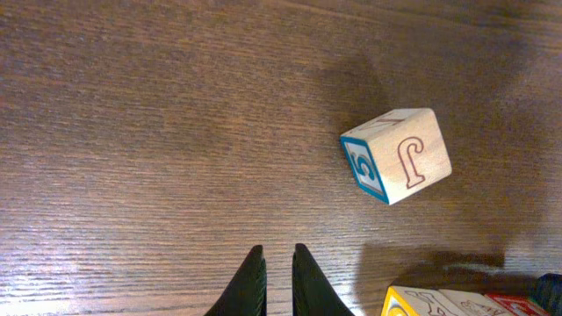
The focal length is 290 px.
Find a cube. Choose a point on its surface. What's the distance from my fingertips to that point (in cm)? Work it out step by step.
Where the fingertips would meet: at (279, 259), depth ≈ 9.5 cm
Cube: at (395, 149), depth ≈ 11.2 cm
Forward = object depth − fingertip depth = 11.2 − 9.5 = 1.7 cm
Right of the fingertips ≈ 4.6 cm
Down from the fingertips ≈ -3.7 cm
Total distance = √(forward² + right² + down²) = √(1.7² + 4.6² + (-3.7)²) = 6.1 cm
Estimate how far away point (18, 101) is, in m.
0.116
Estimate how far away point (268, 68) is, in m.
0.130
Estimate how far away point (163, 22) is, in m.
0.120
